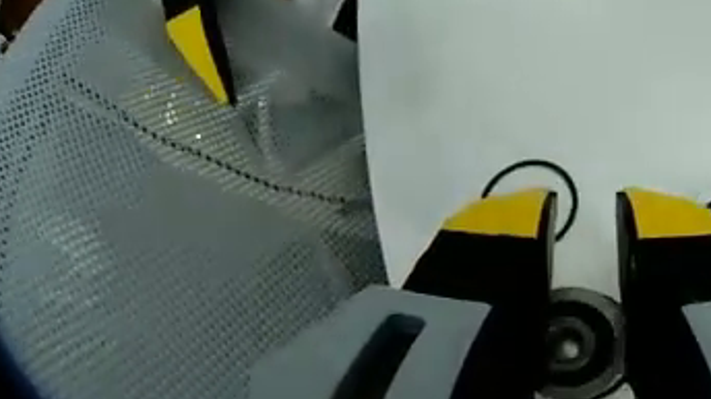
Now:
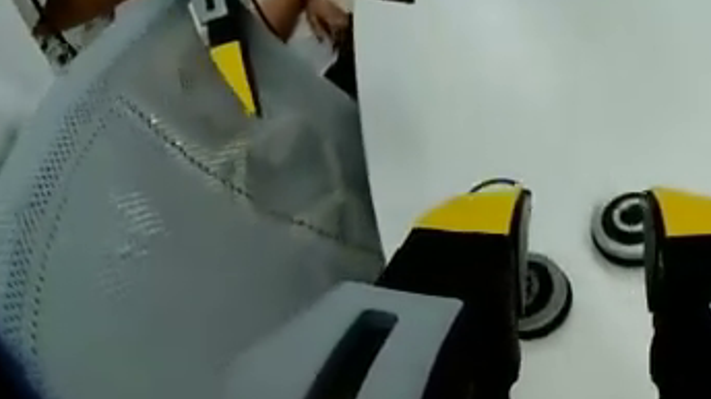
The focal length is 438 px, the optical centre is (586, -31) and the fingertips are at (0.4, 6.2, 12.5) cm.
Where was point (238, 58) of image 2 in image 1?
[200, 32]
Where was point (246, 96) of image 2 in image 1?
[213, 79]
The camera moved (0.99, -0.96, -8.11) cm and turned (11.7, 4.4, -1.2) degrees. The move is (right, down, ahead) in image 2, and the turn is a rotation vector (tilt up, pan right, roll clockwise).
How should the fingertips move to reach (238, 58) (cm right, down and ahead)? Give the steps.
Match in image 1: (200, 32)
Lens distortion: too large to triangulate
Depth by eye ≈ 18.6 cm
Right of the camera ≈ -19.7 cm
Down from the camera ≈ 5.1 cm
Offset = (right, down, depth) - fingertips = (-19.7, 5.1, 18.6) - (0.4, 6.2, 12.5) = (-20.1, -1.1, 6.1) cm
If I closed now, would that point be between the fingertips? no
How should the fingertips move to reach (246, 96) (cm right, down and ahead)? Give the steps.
Match in image 1: (213, 79)
Lens distortion: too large to triangulate
Depth by eye ≈ 17.7 cm
Right of the camera ≈ -18.4 cm
Down from the camera ≈ 6.9 cm
Offset = (right, down, depth) - fingertips = (-18.4, 6.9, 17.7) - (0.4, 6.2, 12.5) = (-18.8, 0.7, 5.2) cm
If I closed now, would that point be between the fingertips? no
